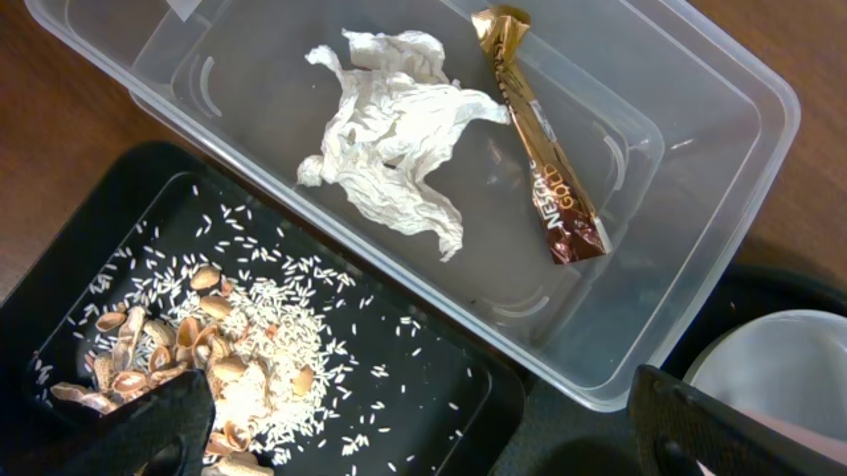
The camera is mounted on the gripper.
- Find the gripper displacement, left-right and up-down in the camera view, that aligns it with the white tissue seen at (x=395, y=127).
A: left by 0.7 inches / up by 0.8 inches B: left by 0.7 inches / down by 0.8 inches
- A
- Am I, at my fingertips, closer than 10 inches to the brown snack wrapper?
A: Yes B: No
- A
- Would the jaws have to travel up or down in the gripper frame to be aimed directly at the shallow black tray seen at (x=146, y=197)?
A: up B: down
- B
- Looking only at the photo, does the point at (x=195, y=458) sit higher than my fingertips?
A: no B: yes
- A
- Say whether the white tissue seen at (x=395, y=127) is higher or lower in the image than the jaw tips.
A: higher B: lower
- A
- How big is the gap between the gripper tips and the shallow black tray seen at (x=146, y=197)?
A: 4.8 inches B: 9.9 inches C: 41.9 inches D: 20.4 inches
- B
